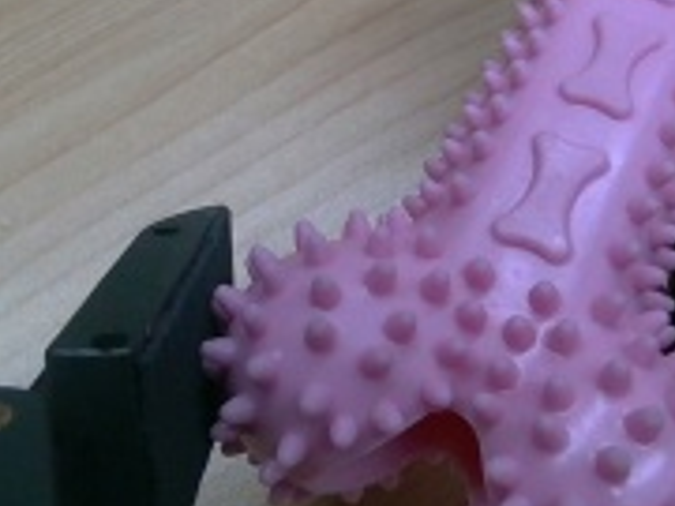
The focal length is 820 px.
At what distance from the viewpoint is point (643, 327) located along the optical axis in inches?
3.06

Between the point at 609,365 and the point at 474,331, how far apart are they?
1.3 centimetres

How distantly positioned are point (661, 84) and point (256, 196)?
0.08 m

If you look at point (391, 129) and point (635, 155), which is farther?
point (391, 129)

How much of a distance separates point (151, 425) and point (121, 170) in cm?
8.8

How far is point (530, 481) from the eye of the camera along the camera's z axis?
7.1 centimetres

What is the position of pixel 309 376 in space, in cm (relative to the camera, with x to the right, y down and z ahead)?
(-0.3, 1.2, 7.7)

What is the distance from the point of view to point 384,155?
152 millimetres

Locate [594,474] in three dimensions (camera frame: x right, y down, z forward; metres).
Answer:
(0.022, 0.019, 0.071)

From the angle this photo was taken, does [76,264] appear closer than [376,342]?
No

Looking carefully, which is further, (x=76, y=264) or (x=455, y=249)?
(x=76, y=264)

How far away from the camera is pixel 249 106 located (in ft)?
0.52

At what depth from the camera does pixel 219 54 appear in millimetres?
163

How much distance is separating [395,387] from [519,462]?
0.042ft

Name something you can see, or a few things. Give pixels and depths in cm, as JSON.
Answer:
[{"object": "pink spiky bone toy", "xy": [571, 238], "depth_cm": 7.9}]

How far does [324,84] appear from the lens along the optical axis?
0.16 m

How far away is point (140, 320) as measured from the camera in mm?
75

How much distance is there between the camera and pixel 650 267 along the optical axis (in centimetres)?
8.1
